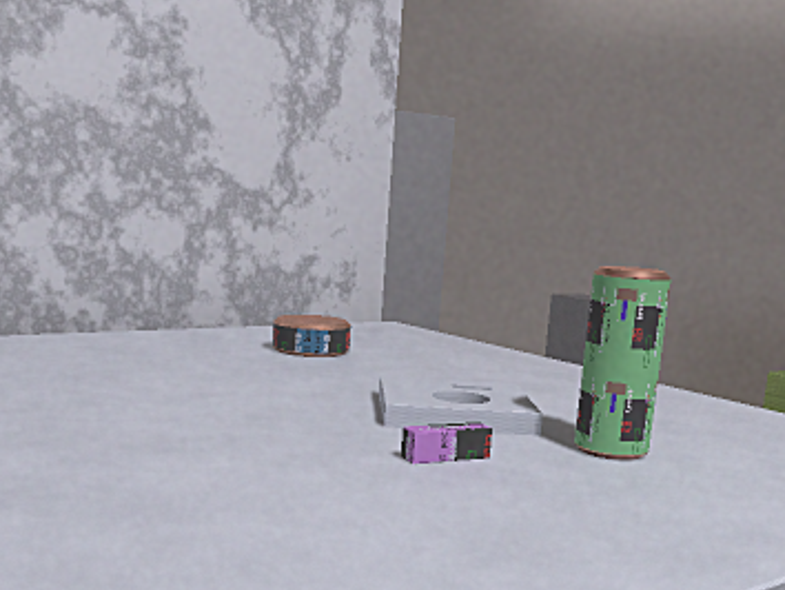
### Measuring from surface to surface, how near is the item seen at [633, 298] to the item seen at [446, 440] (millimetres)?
76 millimetres

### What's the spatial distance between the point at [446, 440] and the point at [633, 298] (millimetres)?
161 millimetres

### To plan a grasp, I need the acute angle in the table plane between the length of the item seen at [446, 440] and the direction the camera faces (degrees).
62 degrees

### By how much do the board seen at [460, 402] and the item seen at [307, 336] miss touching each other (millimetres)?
179 millimetres

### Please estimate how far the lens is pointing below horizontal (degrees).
6 degrees

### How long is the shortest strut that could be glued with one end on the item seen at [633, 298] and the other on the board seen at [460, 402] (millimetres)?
31 millimetres

